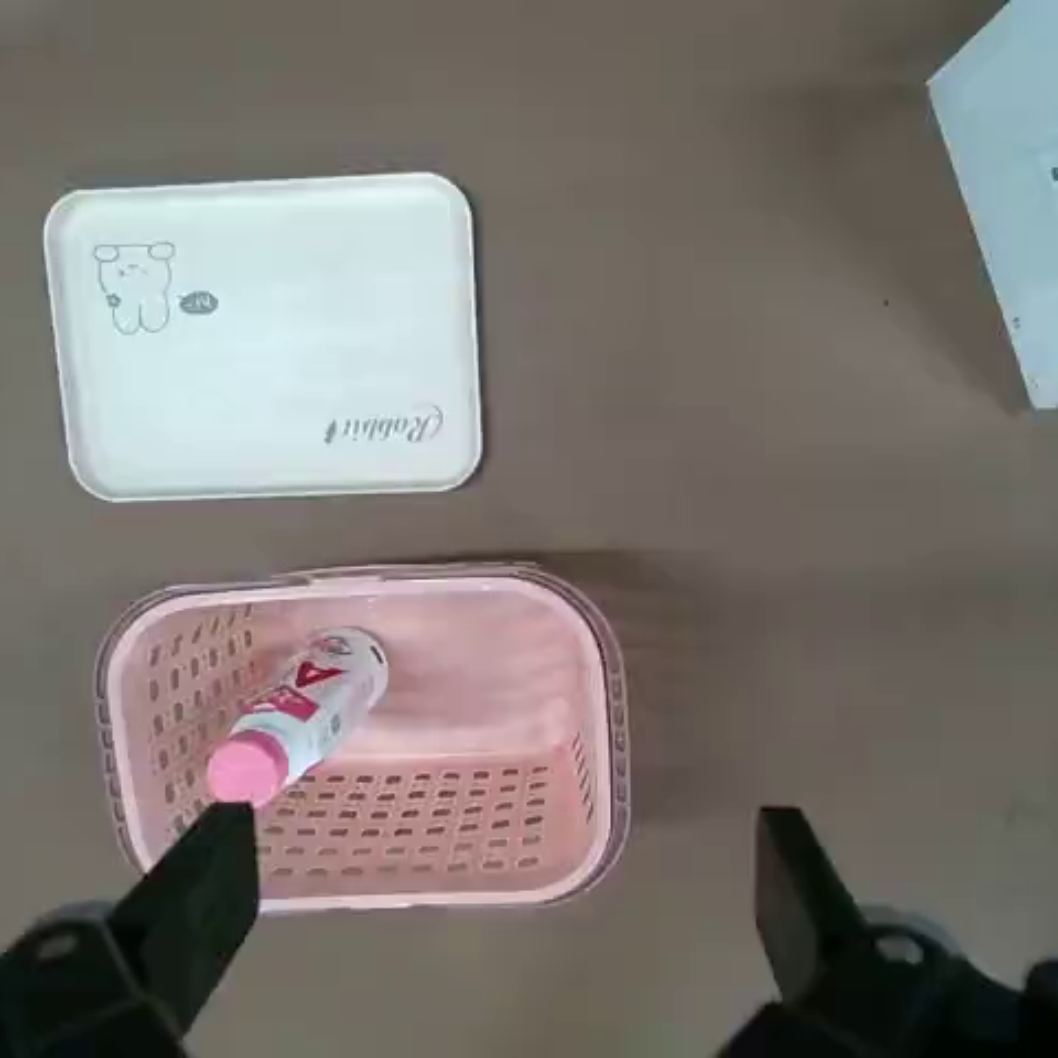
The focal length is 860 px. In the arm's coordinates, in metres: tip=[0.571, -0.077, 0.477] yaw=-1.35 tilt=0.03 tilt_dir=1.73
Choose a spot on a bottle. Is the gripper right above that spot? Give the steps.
Bottle: at (292, 728)
Spot straight below the gripper: (574, 528)
Offset right in the picture ≈ -0.157 m
Offset up in the picture ≈ -0.095 m
Picture right, in the arm's axes = (cos(yaw), sin(yaw)) = (cos(-1.35), sin(-1.35)) = (0.219, -0.976)
Picture up, in the arm's axes = (-sin(yaw), cos(yaw)) = (0.976, 0.219)
Move = offset right × picture right + offset up × picture up = -0.157 × (0.219, -0.976) + (-0.095) × (0.976, 0.219) = (-0.127, 0.132) m
New position = tip + move = (0.571, -0.077) + (-0.127, 0.132) = (0.444, 0.055) m
Length of the move = √((-0.127)² + 0.132²) = 0.183 m
Lined up (within 0.02 m)? 0.183 ≥ 0.02, so no
